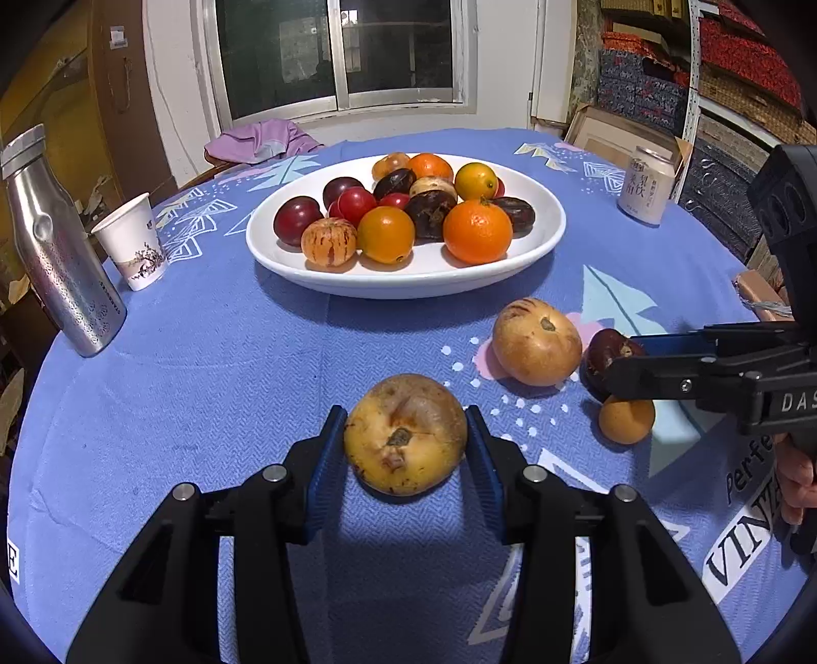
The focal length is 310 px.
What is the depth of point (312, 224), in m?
0.191
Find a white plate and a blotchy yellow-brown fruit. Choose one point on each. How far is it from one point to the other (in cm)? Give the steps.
White plate: pixel (463, 277), depth ≈ 15.0 cm
Blotchy yellow-brown fruit: pixel (407, 432), depth ≈ 10.0 cm
Gap in the image plane ≈ 6.7 cm
Depth gap = 15.0 − 10.0 = 5.0 cm
Total distance = √(gap in the image plane² + depth gap²) = √(6.7² + 5.0²) = 8.4 cm
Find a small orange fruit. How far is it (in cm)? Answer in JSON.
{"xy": [478, 231], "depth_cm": 18.0}
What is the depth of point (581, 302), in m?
0.190
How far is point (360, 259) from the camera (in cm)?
21.5
